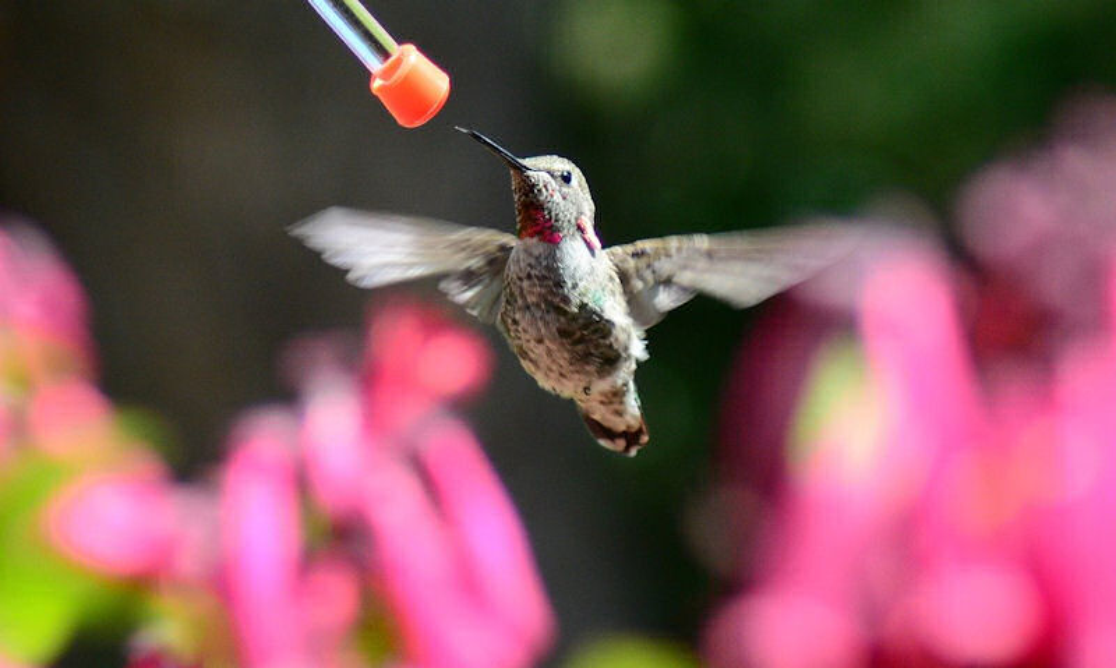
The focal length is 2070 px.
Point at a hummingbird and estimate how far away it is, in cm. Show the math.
Pixel: (571, 282)
Endpoints: (290, 232), (830, 261)
Span in pixels = sqrt((830 - 290)**2 + (261 - 232)**2) = 541 px
Real span ~ 10.5 cm
Depth = focal length * real span / span in pixels = 2070 * 10.5 / 541 = 40.2 cm
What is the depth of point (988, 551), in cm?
40.7
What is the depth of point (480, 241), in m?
0.43
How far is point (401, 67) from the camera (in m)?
0.31
